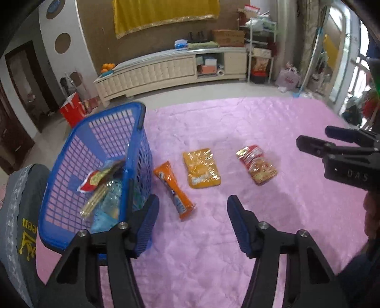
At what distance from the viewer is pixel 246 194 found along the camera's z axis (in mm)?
233

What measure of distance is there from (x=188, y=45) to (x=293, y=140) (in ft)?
4.47

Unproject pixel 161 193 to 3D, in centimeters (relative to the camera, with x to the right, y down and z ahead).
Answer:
(-5.5, 6.1, 25.1)

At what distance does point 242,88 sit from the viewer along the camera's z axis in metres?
1.30

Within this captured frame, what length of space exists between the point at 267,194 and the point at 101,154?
1.192ft

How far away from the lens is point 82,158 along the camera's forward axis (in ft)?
0.81

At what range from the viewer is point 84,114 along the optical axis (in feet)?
4.31

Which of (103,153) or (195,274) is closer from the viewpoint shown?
(195,274)

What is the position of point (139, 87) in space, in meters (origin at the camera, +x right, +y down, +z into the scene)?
(-0.556, -0.756, 1.327)

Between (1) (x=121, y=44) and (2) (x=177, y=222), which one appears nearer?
(2) (x=177, y=222)

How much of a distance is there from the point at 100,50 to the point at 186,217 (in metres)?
1.99

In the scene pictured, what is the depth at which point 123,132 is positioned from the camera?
10.79 inches

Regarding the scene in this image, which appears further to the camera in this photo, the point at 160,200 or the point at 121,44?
the point at 121,44

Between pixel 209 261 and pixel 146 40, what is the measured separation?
1.88 m

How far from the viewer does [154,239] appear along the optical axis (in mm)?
199

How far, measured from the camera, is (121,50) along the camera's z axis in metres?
1.20

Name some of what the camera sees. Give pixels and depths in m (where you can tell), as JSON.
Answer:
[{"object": "orange stick-shaped packet", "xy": [174, 189], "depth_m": 0.230}, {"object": "red pouch", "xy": [256, 164], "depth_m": 0.263}, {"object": "bluish clear bag", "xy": [107, 208]}, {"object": "long pale packet", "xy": [93, 201], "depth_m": 0.188}, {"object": "red-and-yellow packet", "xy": [95, 179]}, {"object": "quilted pink cloth", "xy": [238, 248]}]

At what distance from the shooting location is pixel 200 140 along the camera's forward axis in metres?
0.32
